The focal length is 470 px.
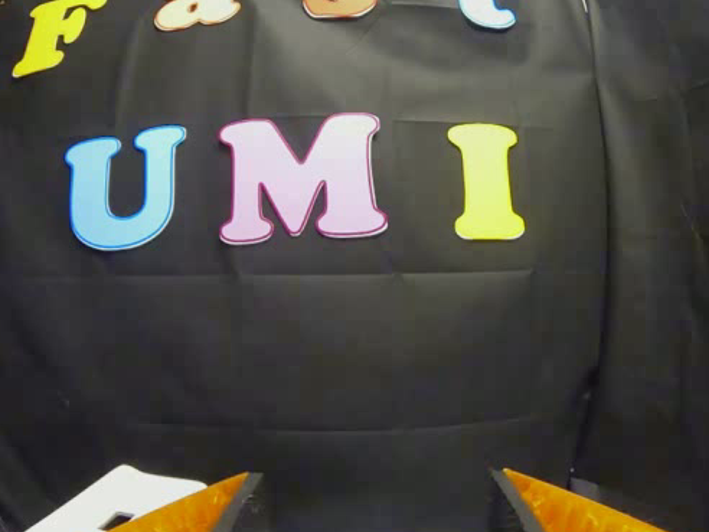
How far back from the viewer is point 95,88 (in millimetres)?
965

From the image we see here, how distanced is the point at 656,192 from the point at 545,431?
0.690 meters

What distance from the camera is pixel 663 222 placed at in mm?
898

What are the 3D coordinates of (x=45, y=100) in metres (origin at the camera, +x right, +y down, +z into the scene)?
(-0.799, -0.492, 0.956)

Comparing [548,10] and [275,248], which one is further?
[548,10]

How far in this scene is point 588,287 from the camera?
0.994m

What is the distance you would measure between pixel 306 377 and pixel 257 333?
137 millimetres

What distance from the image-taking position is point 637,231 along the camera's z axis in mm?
951

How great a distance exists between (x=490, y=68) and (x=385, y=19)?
304 millimetres

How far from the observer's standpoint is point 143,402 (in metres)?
0.889

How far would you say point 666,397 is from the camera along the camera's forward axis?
824 millimetres

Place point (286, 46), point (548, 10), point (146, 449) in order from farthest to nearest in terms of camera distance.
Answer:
point (548, 10) → point (286, 46) → point (146, 449)

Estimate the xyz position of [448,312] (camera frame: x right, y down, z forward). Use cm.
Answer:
(19.0, 10.6, 93.6)

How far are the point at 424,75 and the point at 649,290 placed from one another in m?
0.773

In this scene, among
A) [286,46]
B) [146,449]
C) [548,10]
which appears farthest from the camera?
[548,10]

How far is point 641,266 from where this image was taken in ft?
3.074

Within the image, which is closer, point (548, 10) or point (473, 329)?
point (473, 329)

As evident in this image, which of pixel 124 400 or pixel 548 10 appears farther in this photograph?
pixel 548 10

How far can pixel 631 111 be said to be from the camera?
985mm

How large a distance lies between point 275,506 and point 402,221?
29.54 inches

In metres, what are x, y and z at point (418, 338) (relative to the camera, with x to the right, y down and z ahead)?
(0.127, 0.164, 0.924)

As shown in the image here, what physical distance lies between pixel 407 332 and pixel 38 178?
944 mm

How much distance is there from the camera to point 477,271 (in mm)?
953
